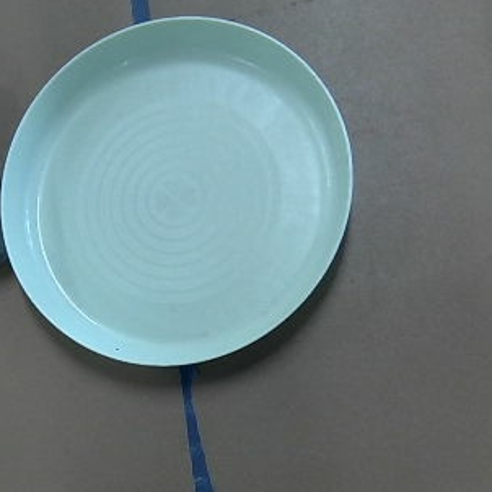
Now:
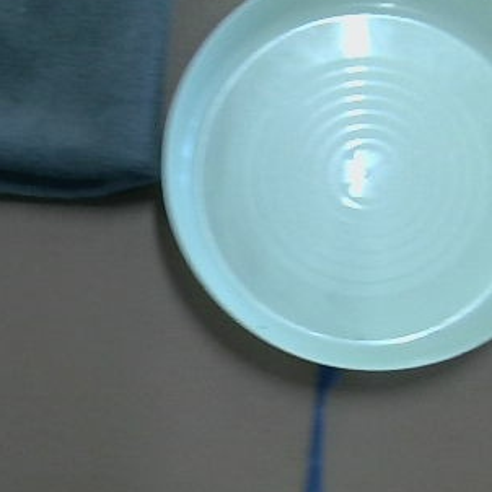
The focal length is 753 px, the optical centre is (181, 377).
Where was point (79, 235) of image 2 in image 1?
out of view
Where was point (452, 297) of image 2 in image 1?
[273, 278]
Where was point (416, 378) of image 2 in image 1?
[262, 355]
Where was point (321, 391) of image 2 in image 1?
[186, 388]
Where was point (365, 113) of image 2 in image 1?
[163, 148]
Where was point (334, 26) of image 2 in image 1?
[121, 87]
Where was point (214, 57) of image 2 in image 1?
[27, 146]
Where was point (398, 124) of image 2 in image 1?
[192, 148]
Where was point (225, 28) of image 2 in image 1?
[29, 120]
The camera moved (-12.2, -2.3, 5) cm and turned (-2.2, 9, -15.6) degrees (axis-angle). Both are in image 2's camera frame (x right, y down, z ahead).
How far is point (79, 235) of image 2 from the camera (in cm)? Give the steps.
Match in image 1: out of view, so can't triangulate
Estimated depth ≈ 35.1 cm
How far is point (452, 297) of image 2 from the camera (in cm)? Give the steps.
Match in image 1: (273, 278)
Lens distortion: small
Corrected for the turn = (273, 278) rotated by (2.2, -9, 15.6) degrees = (183, 262)
Parallax in x = 183 − 452 = -269 px
Pixels from centre = 183 − 181 = 2 px
Depth = (focal length × move right − pixels from centre × move ahead) / parallax = (753 × (-12.2) − 2 × 5) / (-269) = (-9186.6 − 10) / (-269) = -9196.6 / (-269) = 34.2 cm
